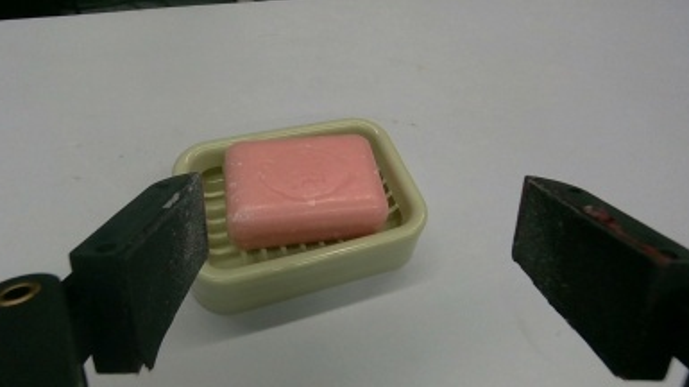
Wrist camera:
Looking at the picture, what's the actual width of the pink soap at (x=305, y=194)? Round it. ~0.05 m
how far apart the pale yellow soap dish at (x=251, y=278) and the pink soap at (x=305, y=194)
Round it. ~0.04 m
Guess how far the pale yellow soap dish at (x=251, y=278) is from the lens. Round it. ~0.17 m
